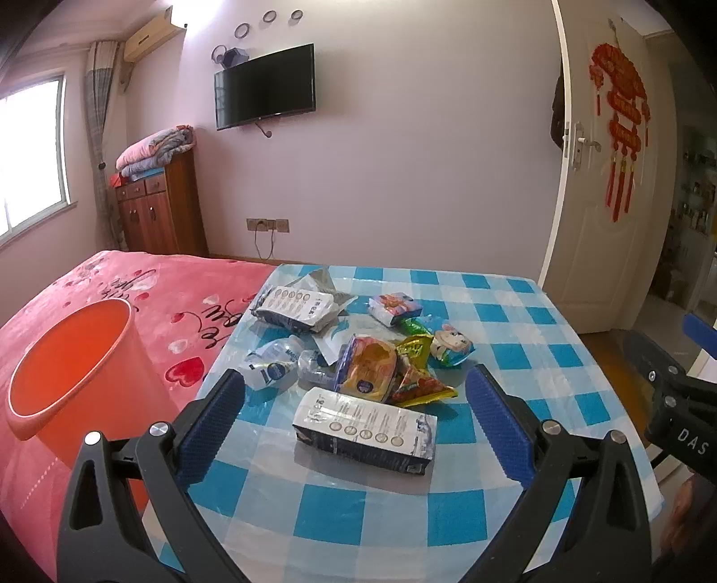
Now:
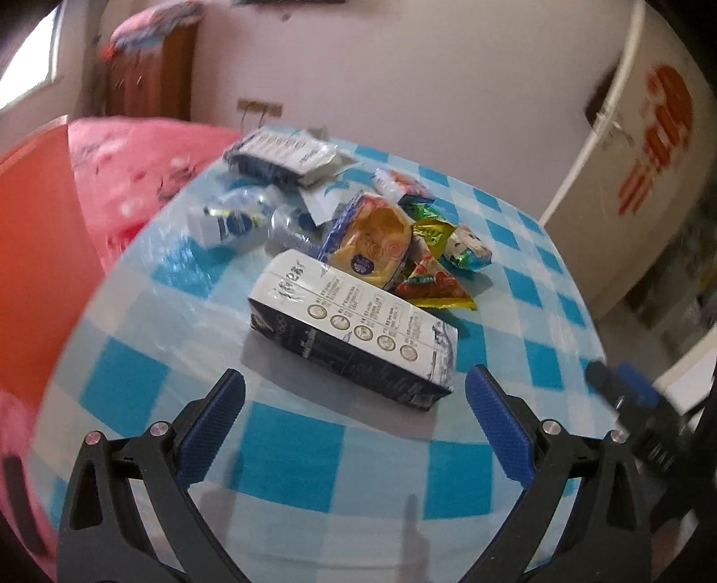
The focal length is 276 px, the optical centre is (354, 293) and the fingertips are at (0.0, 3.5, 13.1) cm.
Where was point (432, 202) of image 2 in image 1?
[419, 313]
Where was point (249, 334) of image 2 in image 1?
[297, 444]
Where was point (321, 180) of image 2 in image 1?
[327, 325]
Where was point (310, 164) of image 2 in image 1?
[316, 316]
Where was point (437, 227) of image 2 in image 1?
[418, 341]
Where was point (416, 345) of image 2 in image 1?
[403, 435]
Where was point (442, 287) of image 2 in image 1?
[424, 388]
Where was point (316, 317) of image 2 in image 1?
[335, 429]
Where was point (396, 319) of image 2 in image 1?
[388, 420]
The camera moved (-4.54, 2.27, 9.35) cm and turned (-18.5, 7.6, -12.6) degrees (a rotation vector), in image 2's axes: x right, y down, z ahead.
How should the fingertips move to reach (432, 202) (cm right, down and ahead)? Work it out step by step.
Match in image 1: (419, 313)
Lens distortion: too large to triangulate
Depth by eye ≈ 32.6 cm
Right of the camera ≈ 9.9 cm
Down from the camera ≈ -11.5 cm
From the fingertips = (right, down, depth) − fingertips = (9.9, -11.5, 32.6) − (0.0, 3.5, 13.1) = (9.9, -15.0, 19.5) cm
Between the fingers? no
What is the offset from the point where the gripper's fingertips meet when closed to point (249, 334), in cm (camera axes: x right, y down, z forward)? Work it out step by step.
Match in image 1: (297, 444)
Lens distortion: too large to triangulate
Depth by eye ≈ 16.9 cm
Right of the camera ≈ -6.8 cm
Down from the camera ≈ 2.7 cm
From the fingertips = (right, down, depth) − fingertips = (-6.8, 2.7, 16.9) − (0.0, 3.5, 13.1) = (-6.8, -0.8, 3.8) cm
Between the fingers? no
